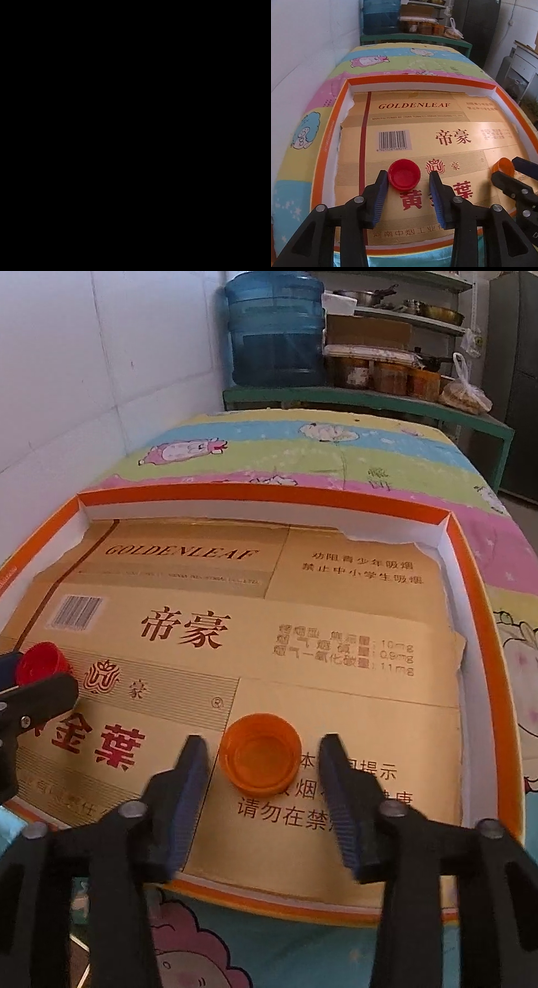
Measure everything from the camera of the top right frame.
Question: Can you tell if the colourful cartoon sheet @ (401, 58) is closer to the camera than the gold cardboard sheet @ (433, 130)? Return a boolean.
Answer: False

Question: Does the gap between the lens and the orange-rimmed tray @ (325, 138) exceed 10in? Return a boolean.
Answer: False

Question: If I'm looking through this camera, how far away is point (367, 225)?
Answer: 6.4cm

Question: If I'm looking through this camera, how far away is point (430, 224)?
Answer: 10.1cm

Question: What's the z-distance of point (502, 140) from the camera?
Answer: 16.8cm

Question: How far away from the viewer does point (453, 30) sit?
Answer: 73.6cm

